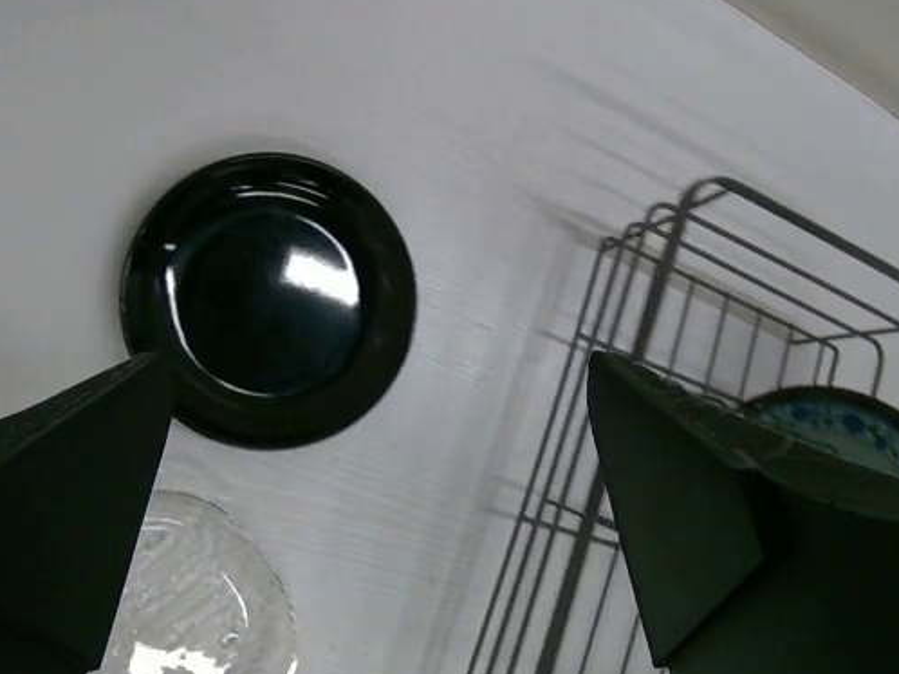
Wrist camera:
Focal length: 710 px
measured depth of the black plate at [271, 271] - 36.6 cm
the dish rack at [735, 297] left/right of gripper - right
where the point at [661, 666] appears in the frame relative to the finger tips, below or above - below
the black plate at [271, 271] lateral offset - left by 6.1 cm
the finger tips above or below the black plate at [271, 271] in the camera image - below
